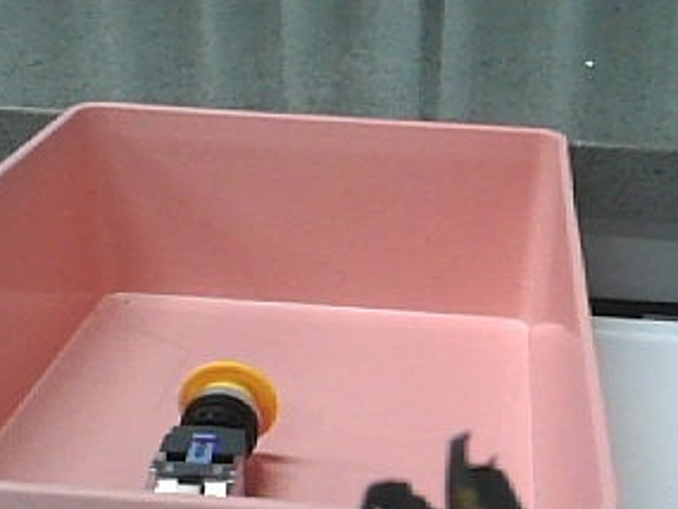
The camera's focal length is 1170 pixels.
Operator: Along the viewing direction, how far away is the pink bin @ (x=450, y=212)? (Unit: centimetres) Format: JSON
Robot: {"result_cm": 57.0}
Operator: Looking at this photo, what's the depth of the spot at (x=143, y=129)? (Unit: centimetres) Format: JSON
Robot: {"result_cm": 57.3}
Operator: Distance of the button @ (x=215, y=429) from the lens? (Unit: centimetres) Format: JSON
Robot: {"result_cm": 42.1}
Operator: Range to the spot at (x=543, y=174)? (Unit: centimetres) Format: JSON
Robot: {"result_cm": 55.2}
